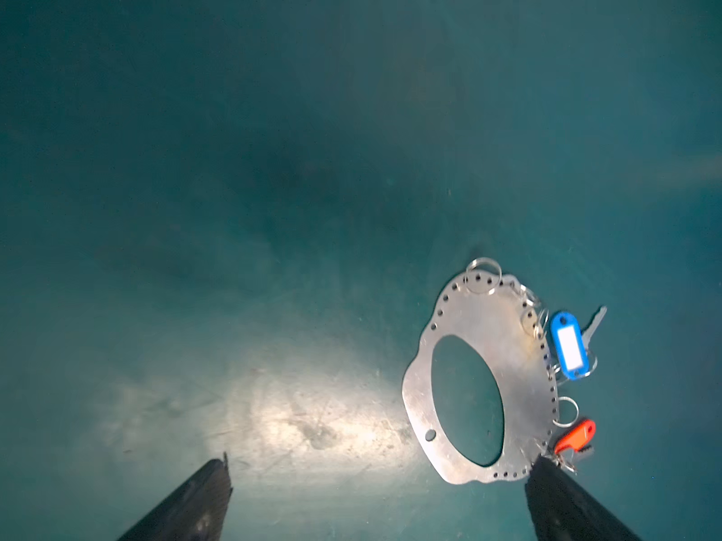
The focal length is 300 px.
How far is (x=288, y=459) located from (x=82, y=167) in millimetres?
167

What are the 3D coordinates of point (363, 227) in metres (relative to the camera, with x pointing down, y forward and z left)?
(-0.021, 0.175, -0.002)

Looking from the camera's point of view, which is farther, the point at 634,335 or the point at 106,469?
the point at 634,335

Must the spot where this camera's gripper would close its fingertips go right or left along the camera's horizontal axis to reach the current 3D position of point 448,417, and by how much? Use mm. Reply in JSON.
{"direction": "right", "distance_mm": 58}

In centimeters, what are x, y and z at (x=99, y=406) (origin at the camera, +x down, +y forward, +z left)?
(6.1, 14.6, 12.4)

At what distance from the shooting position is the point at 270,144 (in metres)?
0.158

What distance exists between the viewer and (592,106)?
0.699 feet

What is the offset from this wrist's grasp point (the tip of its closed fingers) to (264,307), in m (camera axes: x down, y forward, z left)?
(-0.040, 0.074, 0.055)

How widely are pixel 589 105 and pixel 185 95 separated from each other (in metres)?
0.246

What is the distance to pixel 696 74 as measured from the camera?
239mm

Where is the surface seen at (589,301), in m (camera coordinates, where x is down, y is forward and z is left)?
(0.024, 0.233, -0.185)

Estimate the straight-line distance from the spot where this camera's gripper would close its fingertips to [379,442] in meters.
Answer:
0.113

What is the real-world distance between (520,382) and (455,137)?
17.1 centimetres

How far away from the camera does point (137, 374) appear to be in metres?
0.149

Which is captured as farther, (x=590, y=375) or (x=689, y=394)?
(x=689, y=394)

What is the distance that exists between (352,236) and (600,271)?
0.678ft

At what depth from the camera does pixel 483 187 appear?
19.4cm

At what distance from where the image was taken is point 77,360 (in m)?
0.142

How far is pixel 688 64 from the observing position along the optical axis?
236mm

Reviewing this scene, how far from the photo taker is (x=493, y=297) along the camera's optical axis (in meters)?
0.205

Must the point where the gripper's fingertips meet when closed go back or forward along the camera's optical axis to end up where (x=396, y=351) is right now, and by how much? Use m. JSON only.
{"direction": "forward", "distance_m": 0.099}

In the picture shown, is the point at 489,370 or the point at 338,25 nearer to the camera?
the point at 338,25

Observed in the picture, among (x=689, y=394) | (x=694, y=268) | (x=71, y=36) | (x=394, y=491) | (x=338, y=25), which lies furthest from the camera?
(x=689, y=394)

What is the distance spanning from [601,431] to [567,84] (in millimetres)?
272

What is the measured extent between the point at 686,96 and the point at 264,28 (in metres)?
0.313

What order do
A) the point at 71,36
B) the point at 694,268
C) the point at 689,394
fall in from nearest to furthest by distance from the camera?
the point at 71,36, the point at 694,268, the point at 689,394

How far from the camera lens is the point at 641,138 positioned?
0.230 metres
